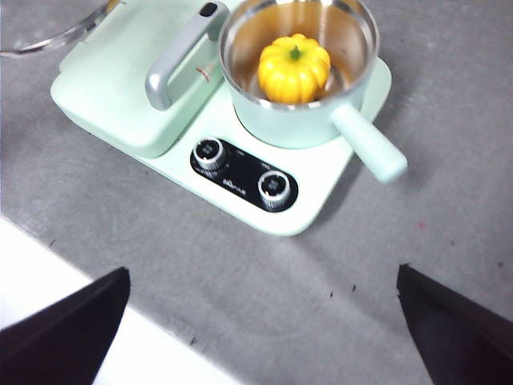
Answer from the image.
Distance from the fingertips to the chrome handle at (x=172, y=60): 32 cm.
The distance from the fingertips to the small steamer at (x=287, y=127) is 26 cm.
